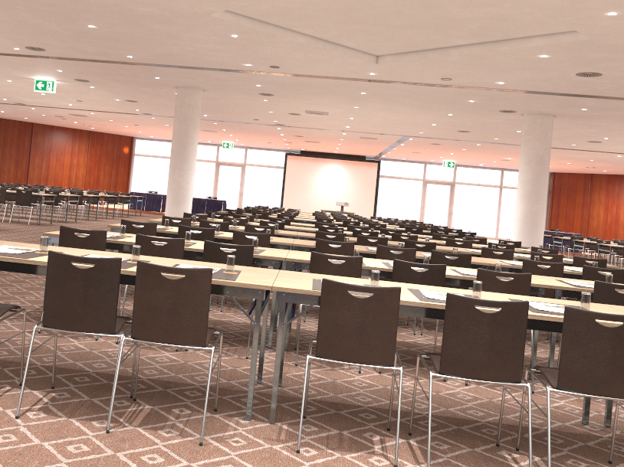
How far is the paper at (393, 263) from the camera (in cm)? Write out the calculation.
Endpoints: (385, 263), (419, 263)
Physical span ~ 31.8 cm
Span in the image = 419 - 385 = 34 px
Focal length ~ 680 px
Depth = focal length * physical span / span in the image = 680 * 31.8 / 34 = 636.0 cm
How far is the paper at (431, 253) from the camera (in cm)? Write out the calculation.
Endpoints: (417, 255), (448, 255)
Physical span ~ 38.0 cm
Span in the image = 448 - 417 = 31 px
Depth = focal length * physical span / span in the image = 680 * 38.0 / 31 = 833.5 cm
